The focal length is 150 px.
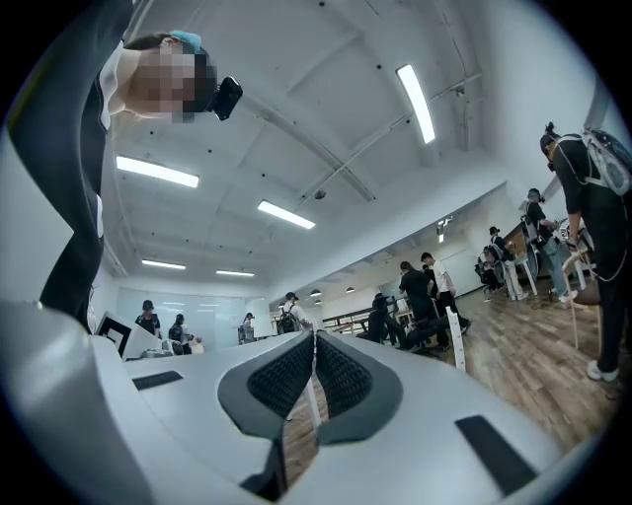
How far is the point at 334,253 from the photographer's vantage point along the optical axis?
3983 mm

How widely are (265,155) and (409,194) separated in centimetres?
295.0

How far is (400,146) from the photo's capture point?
219.1 cm

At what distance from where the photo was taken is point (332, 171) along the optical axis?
2.574 m

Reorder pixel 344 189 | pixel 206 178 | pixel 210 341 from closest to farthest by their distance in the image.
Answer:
pixel 206 178 < pixel 344 189 < pixel 210 341

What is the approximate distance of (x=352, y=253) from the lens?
3.604 m

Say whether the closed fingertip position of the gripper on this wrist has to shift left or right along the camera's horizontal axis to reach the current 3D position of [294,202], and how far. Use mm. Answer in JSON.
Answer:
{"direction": "left", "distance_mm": 490}

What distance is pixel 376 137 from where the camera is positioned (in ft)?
5.958

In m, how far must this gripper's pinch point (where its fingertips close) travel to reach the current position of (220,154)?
2.917

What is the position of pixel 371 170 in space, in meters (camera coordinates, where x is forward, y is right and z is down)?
(2.667, 1.118, -1.724)

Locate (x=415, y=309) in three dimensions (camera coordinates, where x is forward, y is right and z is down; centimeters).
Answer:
(190.1, 146.2, 79.8)

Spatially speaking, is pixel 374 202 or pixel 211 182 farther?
pixel 374 202

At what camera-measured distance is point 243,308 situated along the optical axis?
16.390 feet

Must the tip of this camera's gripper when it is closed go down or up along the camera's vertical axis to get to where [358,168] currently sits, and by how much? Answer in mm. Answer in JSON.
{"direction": "up", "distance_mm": 1736}

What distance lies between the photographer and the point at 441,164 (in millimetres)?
2290

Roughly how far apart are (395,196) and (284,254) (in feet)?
13.397

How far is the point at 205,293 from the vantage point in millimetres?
4317

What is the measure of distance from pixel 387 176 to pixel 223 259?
219.45 inches

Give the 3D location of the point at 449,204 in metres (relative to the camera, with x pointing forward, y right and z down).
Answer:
(2.205, 2.552, -0.973)

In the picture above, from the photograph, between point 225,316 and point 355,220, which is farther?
point 225,316

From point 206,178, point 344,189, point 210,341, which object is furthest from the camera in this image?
point 210,341

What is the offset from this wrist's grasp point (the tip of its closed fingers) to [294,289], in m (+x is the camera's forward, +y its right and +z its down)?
(4.766, -0.713, 1.089)

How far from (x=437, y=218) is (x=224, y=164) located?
4.004m

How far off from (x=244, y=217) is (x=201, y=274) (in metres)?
2.949

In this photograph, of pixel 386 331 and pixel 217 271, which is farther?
pixel 217 271

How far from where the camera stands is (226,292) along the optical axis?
4813mm

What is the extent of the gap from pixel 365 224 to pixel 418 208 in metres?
1.225
